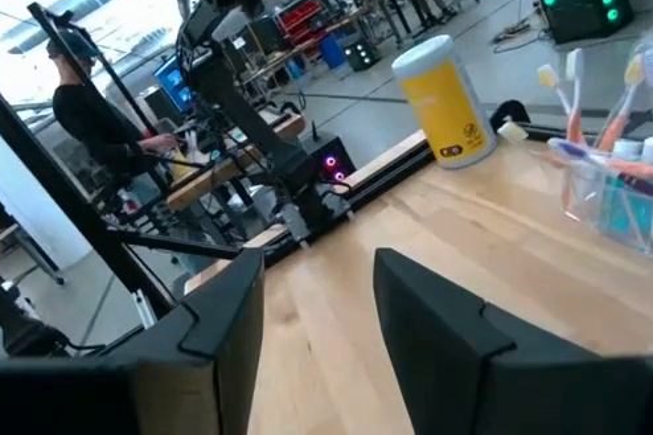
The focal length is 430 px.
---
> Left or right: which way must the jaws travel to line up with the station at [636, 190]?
Right
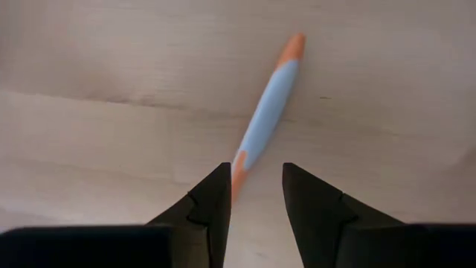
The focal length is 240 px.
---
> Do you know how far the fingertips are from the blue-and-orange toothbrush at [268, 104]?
~3.6cm
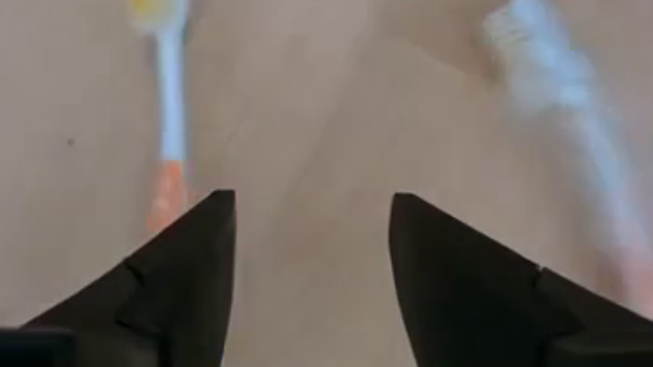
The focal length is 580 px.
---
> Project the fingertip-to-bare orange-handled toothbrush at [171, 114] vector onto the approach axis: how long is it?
~5.4cm
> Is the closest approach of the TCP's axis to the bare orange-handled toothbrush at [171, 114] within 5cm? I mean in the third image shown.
Yep
